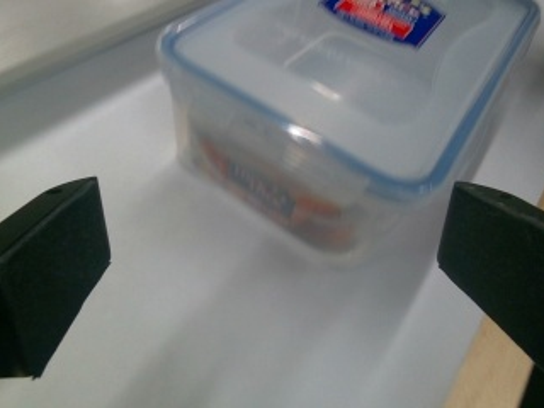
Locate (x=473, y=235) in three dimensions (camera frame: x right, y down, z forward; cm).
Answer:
(4.7, 0.7, 8.9)

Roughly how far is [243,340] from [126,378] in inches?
1.83

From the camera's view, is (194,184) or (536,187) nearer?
(194,184)

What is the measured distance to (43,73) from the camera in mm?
212

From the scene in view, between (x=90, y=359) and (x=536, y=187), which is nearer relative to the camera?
(x=90, y=359)

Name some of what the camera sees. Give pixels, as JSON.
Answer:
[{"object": "box", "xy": [362, 94]}]

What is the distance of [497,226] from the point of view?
0.272 feet

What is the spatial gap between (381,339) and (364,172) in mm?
75

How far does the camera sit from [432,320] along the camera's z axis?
0.552 feet

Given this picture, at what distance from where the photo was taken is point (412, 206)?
0.130 m

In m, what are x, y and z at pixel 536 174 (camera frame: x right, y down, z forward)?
(0.164, -0.018, 0.238)

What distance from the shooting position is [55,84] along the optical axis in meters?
0.218

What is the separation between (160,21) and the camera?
0.863ft

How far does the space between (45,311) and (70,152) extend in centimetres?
14.5

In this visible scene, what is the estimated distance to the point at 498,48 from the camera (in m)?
0.188

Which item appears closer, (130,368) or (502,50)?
(130,368)

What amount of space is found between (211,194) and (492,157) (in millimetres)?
179

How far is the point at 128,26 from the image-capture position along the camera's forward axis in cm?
24.4
